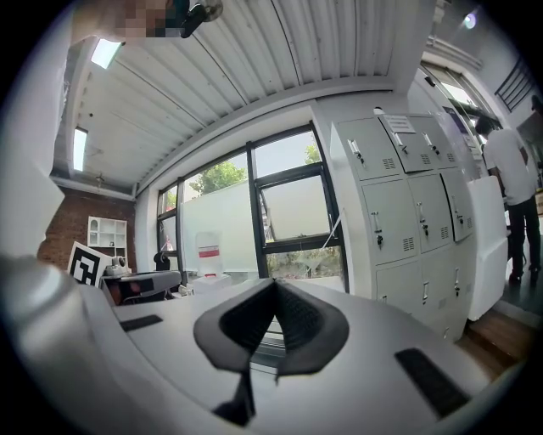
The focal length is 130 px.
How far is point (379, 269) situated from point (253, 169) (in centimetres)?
168.5

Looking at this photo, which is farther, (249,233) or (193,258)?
(193,258)

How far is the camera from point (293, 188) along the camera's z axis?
160.0cm

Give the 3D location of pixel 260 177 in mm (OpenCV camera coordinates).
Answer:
(-178, -511, 1638)

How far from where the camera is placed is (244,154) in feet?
6.12

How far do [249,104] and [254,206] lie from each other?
54.59 inches

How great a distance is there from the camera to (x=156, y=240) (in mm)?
2364

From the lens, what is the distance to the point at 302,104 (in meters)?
1.26

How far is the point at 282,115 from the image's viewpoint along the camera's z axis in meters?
1.37

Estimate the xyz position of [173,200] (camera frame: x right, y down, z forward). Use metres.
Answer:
(-2.214, -0.334, 2.391)

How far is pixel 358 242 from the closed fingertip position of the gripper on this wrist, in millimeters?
819

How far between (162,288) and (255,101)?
2029 mm

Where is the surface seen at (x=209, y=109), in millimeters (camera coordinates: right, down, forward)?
(-892, -1462, 1345)

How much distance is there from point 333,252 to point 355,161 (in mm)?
1067

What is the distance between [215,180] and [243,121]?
40.47 inches

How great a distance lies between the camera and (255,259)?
1.61m

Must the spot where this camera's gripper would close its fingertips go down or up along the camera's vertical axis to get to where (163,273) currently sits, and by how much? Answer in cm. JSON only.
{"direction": "down", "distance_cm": 4.0}

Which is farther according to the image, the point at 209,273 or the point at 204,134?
the point at 204,134

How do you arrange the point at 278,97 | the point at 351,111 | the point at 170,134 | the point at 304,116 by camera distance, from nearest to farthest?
the point at 351,111, the point at 278,97, the point at 304,116, the point at 170,134

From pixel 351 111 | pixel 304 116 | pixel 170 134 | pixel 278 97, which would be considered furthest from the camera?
pixel 170 134

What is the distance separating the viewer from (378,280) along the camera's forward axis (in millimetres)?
508

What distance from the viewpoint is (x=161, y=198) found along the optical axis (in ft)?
8.53

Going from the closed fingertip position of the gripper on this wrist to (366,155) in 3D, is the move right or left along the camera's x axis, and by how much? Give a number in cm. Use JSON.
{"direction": "right", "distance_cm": 52.7}

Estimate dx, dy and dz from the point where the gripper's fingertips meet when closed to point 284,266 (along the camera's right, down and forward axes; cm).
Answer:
(13.3, 56.6, 141.8)

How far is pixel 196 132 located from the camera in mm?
1703

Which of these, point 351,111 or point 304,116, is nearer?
point 351,111

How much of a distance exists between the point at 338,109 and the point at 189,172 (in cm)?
268.0
